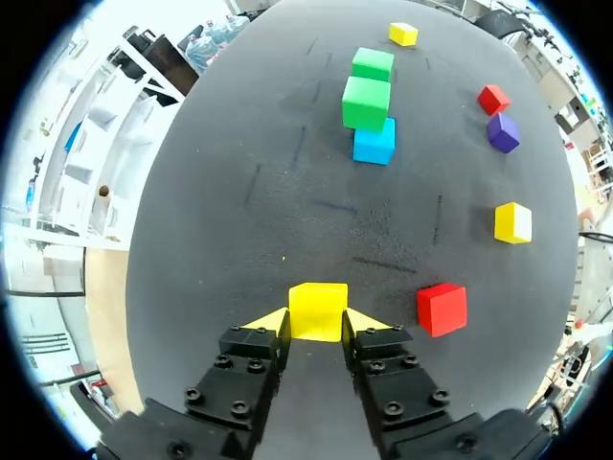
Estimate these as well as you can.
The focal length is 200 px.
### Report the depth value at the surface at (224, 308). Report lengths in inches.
6.3 inches, roughly.

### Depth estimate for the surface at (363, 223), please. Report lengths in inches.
Roughly 6.1 inches from the viewpoint.

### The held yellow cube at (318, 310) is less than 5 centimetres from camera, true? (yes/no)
No.

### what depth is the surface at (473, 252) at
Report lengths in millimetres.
That's 136 millimetres.

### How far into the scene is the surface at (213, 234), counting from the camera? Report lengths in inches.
That's 6.7 inches.

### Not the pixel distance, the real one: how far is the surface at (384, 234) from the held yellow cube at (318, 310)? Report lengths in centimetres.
8.1 centimetres or so.

